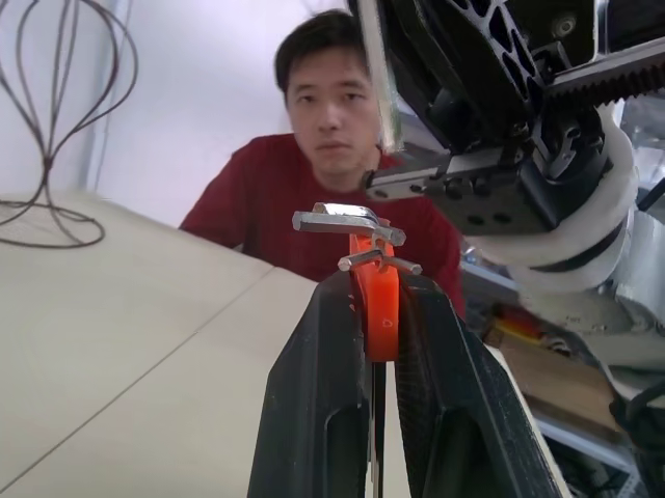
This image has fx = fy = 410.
[request] Say which is more distant from the camera: the spot at (48, 218) or the spot at (401, 79).
[reply] The spot at (48, 218)
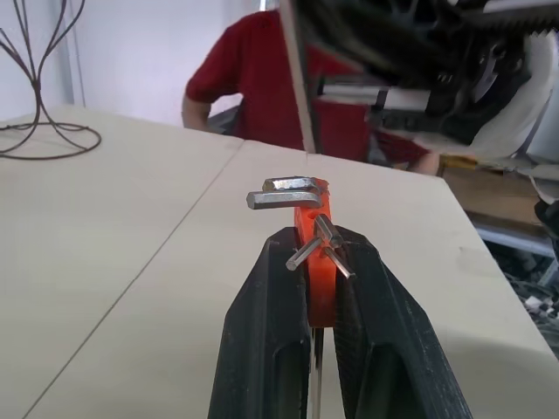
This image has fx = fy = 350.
[request] Say which is more distant from the camera: the person near (262, 78) or the short keys near (318, 243).
[reply] The person
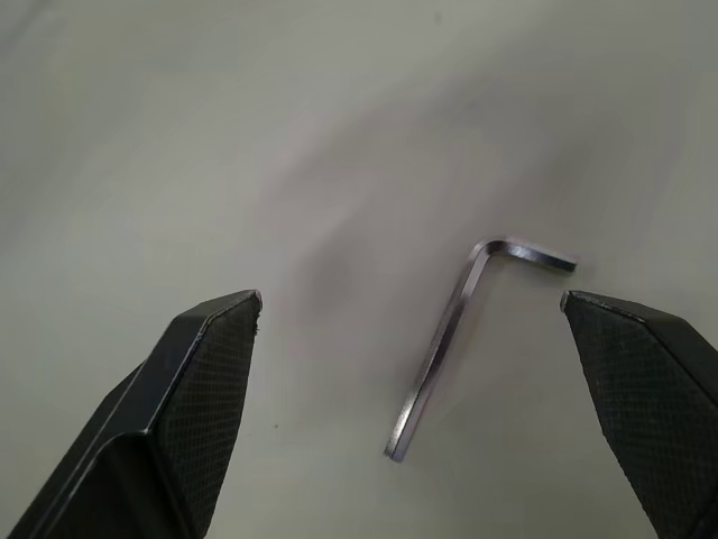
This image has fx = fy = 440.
[request] Say which is more distant from the camera: the loose hex key near (439, 341) or the spot at (606, 339).
[reply] The loose hex key near (439, 341)
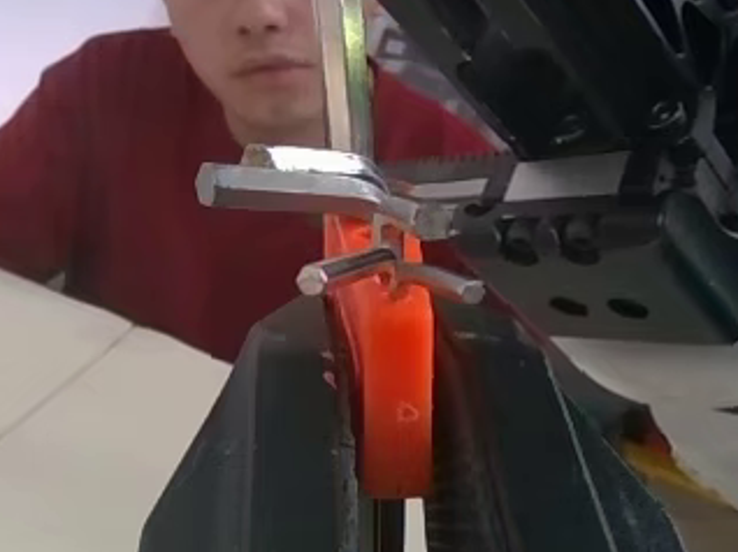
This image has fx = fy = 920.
[request] Say which is more distant from the camera: the holder near (393, 390) or the spot at (145, 156).
[reply] The spot at (145, 156)
